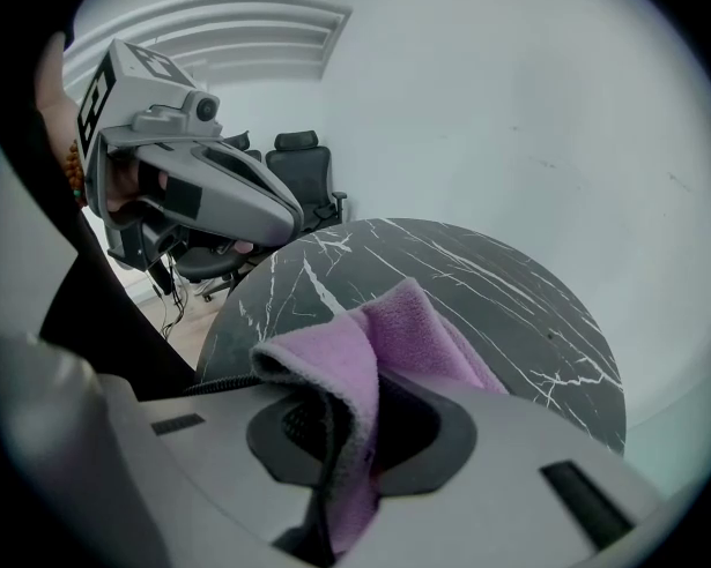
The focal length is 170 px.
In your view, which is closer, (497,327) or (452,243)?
(497,327)

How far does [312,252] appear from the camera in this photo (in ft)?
1.270

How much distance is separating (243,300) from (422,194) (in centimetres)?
77.5

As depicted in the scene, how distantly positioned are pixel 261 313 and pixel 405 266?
0.276 metres

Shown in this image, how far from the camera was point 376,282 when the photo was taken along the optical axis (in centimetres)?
30.8

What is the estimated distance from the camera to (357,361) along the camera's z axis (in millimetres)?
86

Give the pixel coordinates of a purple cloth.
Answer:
(371, 345)

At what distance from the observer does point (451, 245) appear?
0.423 metres

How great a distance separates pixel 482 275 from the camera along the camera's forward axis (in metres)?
0.324

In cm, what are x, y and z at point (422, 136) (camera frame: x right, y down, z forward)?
(27.8, -62.4, 57.4)

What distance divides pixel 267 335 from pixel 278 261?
18.7cm

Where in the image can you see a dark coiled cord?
(221, 385)

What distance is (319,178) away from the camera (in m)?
1.275

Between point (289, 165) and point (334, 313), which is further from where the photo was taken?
point (289, 165)

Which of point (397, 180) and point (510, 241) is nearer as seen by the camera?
point (510, 241)

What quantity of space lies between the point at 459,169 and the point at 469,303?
21.62 inches

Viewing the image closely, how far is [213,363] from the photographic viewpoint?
186mm

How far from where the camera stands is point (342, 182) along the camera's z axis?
123.8 cm

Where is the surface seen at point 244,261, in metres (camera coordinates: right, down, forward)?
(-0.684, -0.137, 0.975)
